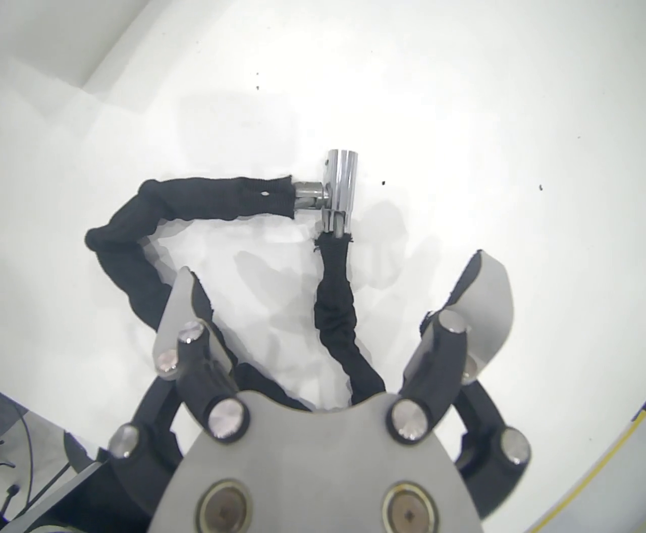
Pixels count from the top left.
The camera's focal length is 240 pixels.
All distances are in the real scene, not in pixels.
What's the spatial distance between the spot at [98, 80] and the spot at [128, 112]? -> 26 mm.
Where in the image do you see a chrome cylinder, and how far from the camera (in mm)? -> [341, 180], 137 mm
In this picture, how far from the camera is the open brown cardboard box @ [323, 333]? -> Can't see any open brown cardboard box.
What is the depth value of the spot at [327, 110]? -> 146 mm.
